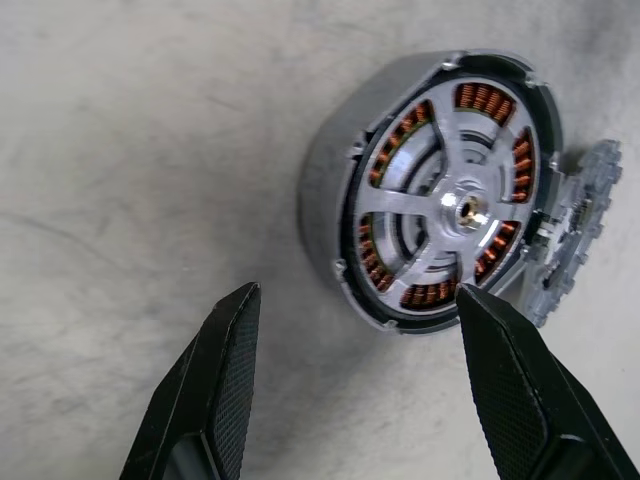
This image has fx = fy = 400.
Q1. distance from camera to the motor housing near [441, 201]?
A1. 12.4 centimeters

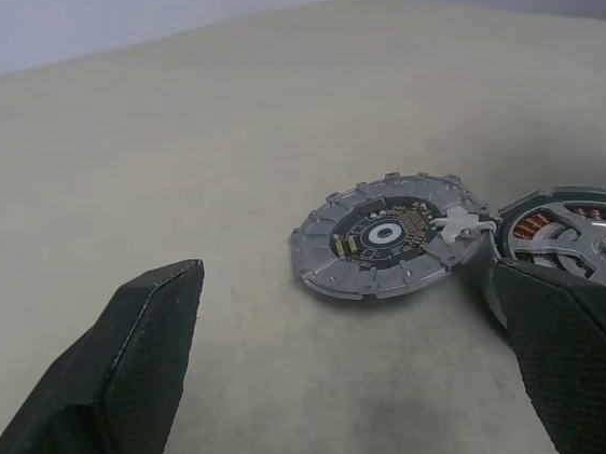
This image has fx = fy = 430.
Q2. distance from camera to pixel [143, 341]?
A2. 6.8 centimeters

